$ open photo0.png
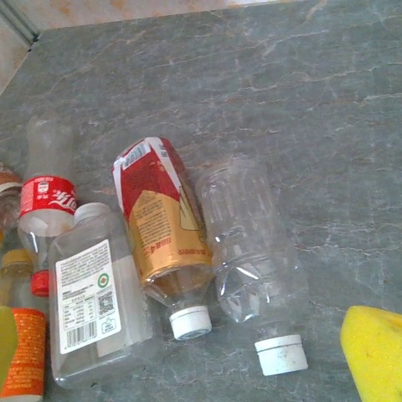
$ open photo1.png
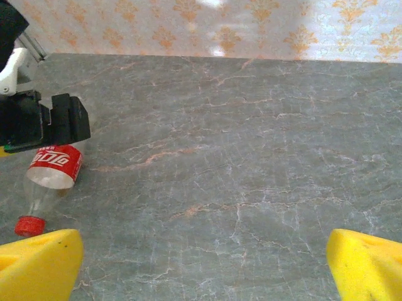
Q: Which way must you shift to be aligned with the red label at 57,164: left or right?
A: Left.
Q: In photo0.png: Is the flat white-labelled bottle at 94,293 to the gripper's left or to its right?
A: Left.
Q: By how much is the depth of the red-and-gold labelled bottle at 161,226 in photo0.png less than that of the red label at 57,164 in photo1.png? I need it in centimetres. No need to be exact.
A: 8 centimeters.
